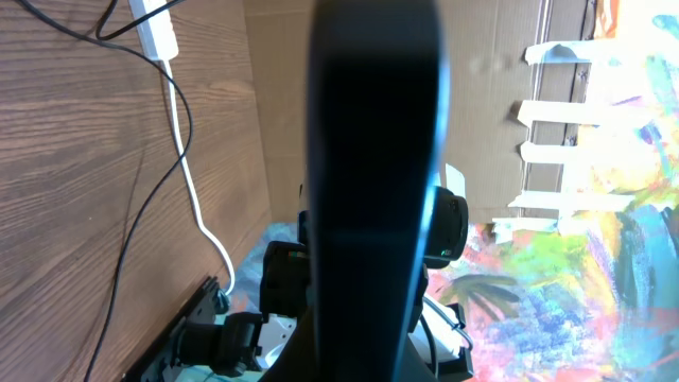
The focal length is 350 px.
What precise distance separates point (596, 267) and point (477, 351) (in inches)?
18.64

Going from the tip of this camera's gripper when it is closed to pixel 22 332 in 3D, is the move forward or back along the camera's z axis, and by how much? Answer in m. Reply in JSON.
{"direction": "forward", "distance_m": 0.246}

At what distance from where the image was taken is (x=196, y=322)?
603 mm

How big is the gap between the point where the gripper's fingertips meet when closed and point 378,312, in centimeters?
4.2

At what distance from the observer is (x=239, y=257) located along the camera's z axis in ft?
2.758

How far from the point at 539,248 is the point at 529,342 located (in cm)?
36.8

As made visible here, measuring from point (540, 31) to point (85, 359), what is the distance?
1.084 metres

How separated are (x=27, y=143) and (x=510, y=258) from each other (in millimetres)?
1140

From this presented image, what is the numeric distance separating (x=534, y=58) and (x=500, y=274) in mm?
638

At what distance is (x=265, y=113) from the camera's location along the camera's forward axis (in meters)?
0.982

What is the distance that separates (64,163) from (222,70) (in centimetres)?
45.0

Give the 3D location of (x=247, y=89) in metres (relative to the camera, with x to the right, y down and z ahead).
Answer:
(-0.243, -0.268, 0.906)

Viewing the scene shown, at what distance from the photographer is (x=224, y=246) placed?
2.512ft

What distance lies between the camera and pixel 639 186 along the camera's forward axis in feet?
3.124

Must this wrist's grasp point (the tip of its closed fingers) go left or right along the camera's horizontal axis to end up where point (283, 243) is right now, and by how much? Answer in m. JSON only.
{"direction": "left", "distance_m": 0.034}

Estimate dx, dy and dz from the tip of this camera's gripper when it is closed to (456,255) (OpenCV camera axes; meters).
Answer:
(0.096, 0.018, 0.186)

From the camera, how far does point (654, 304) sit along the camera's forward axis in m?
1.068

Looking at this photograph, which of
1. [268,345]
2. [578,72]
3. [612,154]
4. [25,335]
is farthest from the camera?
[612,154]

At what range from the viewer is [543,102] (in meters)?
0.895

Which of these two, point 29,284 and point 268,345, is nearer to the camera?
point 29,284

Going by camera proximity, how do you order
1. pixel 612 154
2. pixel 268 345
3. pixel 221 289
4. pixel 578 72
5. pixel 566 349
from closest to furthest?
1. pixel 268 345
2. pixel 221 289
3. pixel 578 72
4. pixel 612 154
5. pixel 566 349

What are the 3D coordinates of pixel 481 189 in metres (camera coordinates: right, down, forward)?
(0.406, -0.006, 0.991)

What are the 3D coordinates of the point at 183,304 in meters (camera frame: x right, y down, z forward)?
(-0.279, 0.200, 0.609)

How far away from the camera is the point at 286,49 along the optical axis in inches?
36.38

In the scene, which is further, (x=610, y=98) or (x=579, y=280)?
(x=579, y=280)

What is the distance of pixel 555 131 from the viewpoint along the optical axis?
0.918m

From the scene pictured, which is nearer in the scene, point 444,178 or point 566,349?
point 444,178
